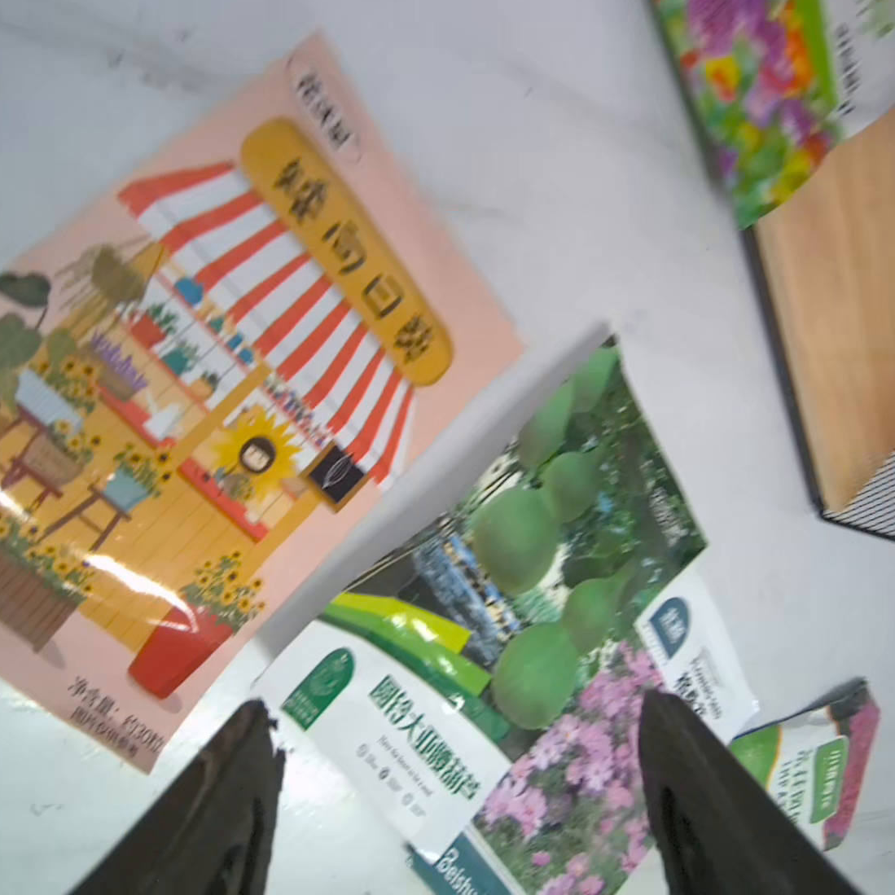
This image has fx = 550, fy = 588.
In end-effector terms, how much left/right and up/down until the tool tip points at the green packet at 813,21, in inches? 6.0 inches right, then 4.6 inches up
Quick check: fingertips to the green packet at 813,21, along the approach axis, how far, in inches? ~7.6 inches
